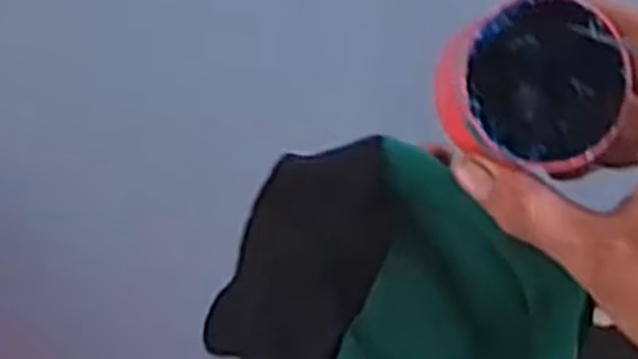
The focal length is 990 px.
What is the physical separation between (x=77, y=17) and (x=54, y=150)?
0.287 metres

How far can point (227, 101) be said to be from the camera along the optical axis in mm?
2035

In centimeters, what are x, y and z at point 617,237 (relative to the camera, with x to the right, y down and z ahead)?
(11.2, 2.2, 36.2)

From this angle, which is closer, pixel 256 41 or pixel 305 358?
pixel 305 358

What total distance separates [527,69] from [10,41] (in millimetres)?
1740

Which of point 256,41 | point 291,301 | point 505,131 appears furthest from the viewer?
point 256,41

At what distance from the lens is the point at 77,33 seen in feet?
6.643

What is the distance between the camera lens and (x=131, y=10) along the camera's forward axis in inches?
82.44

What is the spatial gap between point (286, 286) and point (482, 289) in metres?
0.085

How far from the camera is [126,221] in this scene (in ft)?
6.272

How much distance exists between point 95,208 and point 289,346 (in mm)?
1550

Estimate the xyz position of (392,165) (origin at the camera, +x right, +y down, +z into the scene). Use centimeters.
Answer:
(3.3, -0.6, 43.4)

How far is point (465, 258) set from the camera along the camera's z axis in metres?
0.422

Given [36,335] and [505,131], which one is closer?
[505,131]

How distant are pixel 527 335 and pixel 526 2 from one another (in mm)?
148

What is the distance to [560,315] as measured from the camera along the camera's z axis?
0.414 m

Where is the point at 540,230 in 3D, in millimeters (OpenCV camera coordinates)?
(86, 20, 374)

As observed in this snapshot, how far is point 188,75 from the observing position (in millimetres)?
2039

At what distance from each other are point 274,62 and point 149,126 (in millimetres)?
291

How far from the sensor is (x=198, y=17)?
2.103 meters

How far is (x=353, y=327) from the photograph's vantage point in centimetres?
42.1

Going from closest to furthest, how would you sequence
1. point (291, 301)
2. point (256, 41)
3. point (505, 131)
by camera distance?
point (505, 131) < point (291, 301) < point (256, 41)

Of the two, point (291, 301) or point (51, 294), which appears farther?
point (51, 294)
